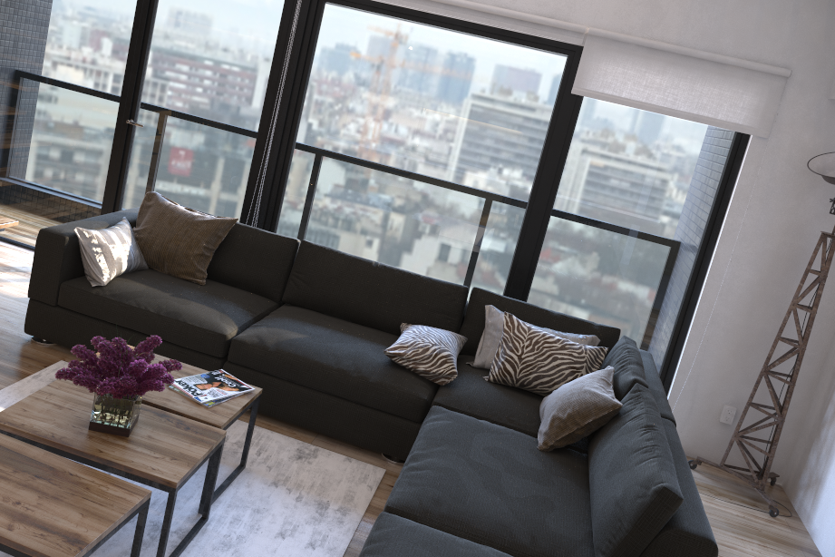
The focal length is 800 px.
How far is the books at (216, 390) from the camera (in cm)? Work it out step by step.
Edge pixels: (169, 386), (253, 389)
True size ~ 32.3 cm
Apparent size = sqrt((253 - 169)**2 + (389 - 386)**2) = 84 px
Distance from the camera = focal length * true size / apparent size = 800 * 32.3 / 84 = 307.6 cm
